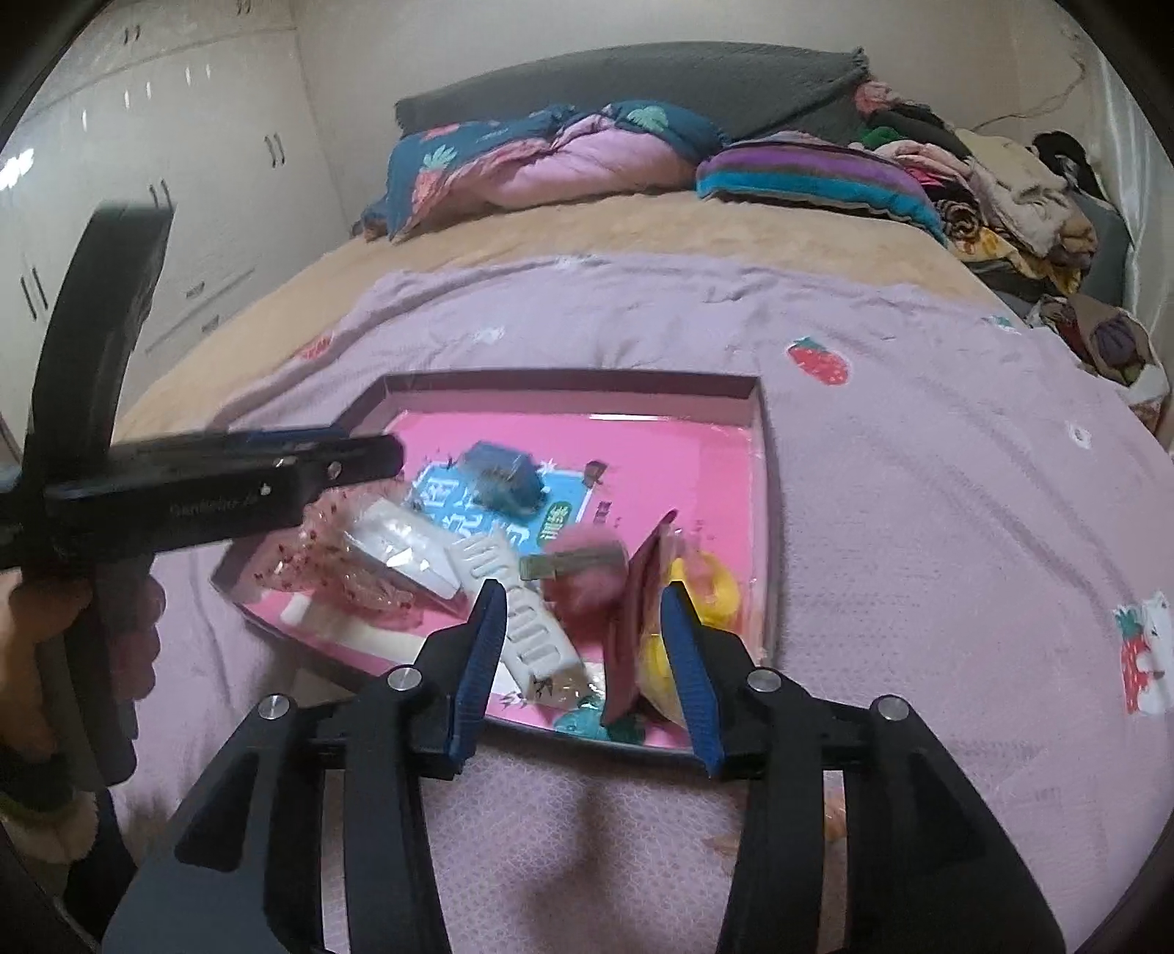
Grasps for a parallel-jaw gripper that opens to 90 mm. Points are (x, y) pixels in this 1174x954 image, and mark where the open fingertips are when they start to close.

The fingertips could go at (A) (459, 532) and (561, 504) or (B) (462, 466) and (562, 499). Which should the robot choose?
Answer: B

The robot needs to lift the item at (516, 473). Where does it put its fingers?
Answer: [[461, 470], [552, 509]]

